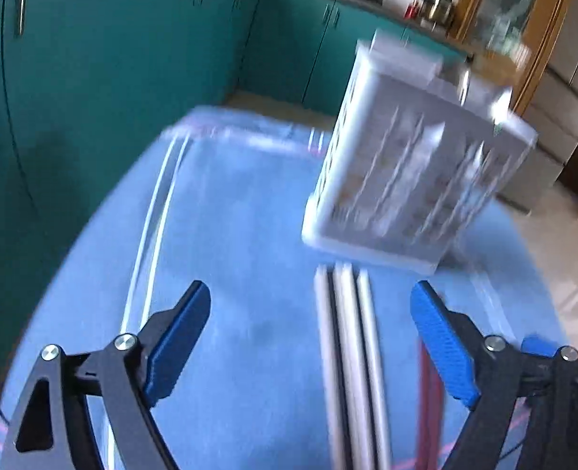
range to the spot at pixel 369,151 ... 7.1 in.
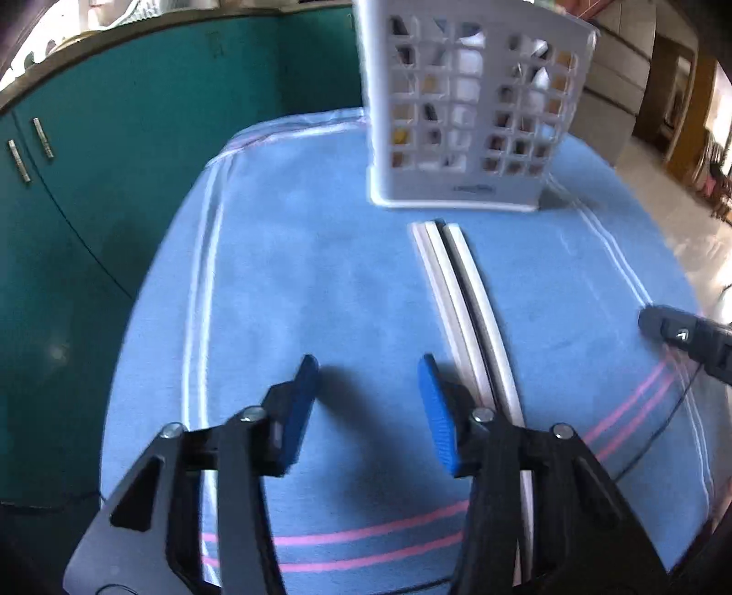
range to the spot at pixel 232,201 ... 8.1 in.
